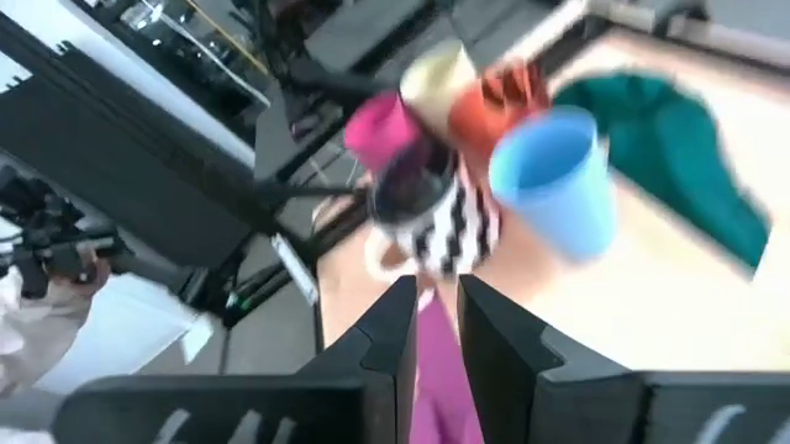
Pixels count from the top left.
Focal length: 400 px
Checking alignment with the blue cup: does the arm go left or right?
right

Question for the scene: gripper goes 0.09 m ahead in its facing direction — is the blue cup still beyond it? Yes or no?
yes

